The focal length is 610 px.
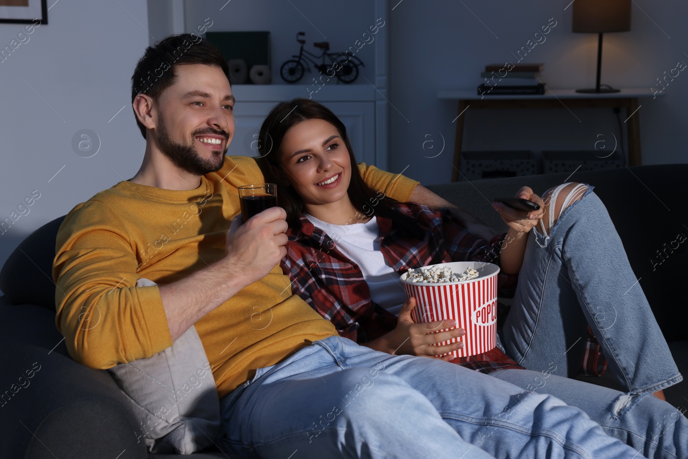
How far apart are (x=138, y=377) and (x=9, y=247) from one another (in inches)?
92.1

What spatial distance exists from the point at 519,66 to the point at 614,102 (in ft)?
2.03

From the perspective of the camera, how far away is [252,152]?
4.13 metres

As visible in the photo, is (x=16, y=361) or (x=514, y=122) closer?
(x=16, y=361)

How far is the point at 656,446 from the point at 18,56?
9.79 feet

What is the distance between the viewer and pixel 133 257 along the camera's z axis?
4.08 ft

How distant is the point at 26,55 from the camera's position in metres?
2.88

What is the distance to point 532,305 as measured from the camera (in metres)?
1.38

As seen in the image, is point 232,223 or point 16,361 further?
point 232,223

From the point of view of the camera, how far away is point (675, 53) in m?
4.07

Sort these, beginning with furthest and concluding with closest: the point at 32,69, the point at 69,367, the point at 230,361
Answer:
the point at 32,69 → the point at 230,361 → the point at 69,367

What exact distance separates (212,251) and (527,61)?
135 inches

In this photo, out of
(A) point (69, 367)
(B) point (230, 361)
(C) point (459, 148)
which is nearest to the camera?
(A) point (69, 367)

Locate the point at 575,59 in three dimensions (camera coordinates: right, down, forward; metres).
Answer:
(1.59, -1.16, 4.20)

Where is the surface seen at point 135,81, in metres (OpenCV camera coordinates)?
(-0.53, -0.38, 1.56)

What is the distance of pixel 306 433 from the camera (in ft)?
3.34

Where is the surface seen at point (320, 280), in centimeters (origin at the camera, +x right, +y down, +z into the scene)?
(-6, 13, 153)

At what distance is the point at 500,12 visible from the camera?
4199 millimetres

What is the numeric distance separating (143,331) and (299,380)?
11.7 inches

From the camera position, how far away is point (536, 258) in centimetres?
134

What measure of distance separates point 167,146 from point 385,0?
2804mm

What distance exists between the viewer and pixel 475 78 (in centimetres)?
433
